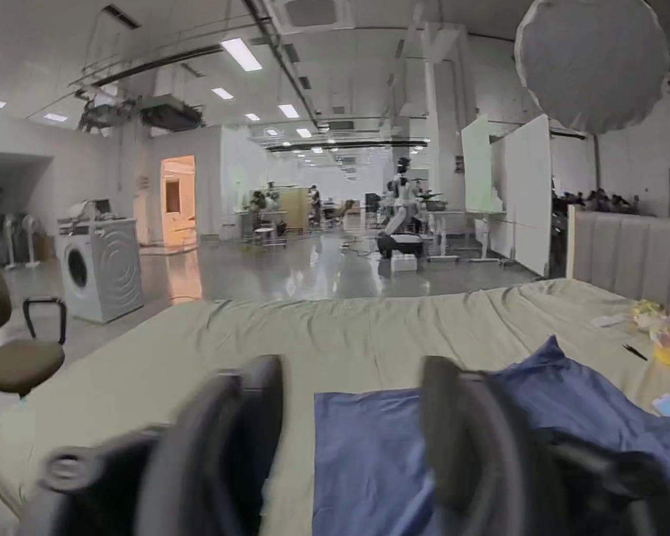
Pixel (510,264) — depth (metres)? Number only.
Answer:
3.58
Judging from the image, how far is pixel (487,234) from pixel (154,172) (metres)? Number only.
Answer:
8.02
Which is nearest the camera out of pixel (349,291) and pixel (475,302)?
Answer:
pixel (475,302)
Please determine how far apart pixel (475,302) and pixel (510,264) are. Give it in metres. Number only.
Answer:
3.05
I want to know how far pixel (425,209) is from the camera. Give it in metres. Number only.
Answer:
4.36
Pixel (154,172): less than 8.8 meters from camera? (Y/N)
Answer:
Y.
